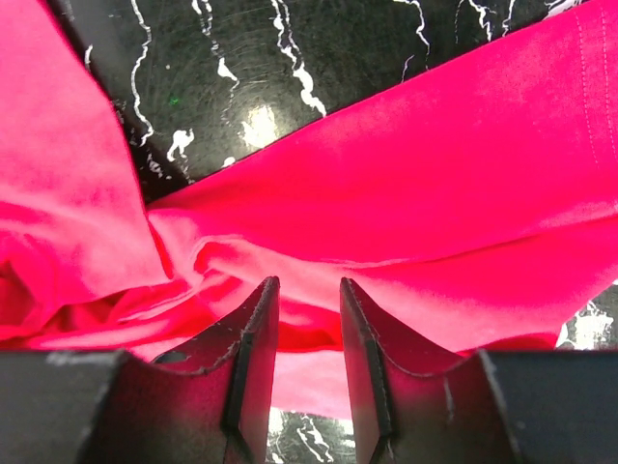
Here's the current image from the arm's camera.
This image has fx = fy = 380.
Prompt: how far forward must the claw go to be level with the red cloth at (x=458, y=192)
A: 2.4 cm B: 4.9 cm
Response: B

